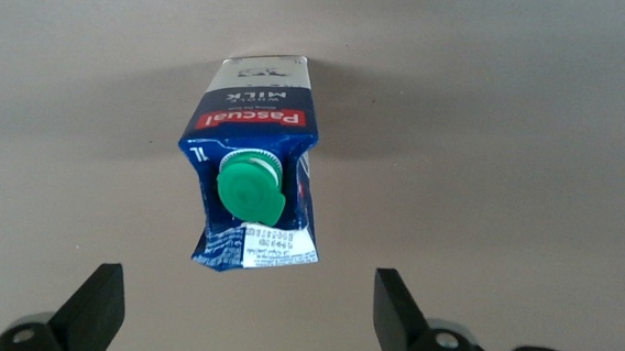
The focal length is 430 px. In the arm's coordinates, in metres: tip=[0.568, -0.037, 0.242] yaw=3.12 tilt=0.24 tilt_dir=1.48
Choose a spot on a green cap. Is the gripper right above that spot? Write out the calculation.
Green cap: at (249, 181)
Going straight down, the gripper lands at: (256, 224)
Error right in the picture ≈ -0.003 m
Error up in the picture ≈ 0.026 m
Picture right, in the arm's axes = (cos(yaw), sin(yaw)) = (cos(3.12), sin(3.12)) = (-1.000, 0.022)
Picture up, in the arm's axes = (-sin(yaw), cos(yaw)) = (-0.022, -1.000)
Move = error right * picture right + error up * picture up = -0.003 * (-1.000, 0.022) + 0.026 * (-0.022, -1.000) = (0.002, -0.026) m
Goal = tip + move = (0.568, -0.037) + (0.002, -0.026) = (0.570, -0.063) m
Length of the move = sqrt(0.002^2 + (-0.026)^2) = 0.026 m
Lined up (within 0.02 m)? 0.026 >= 0.02, so no
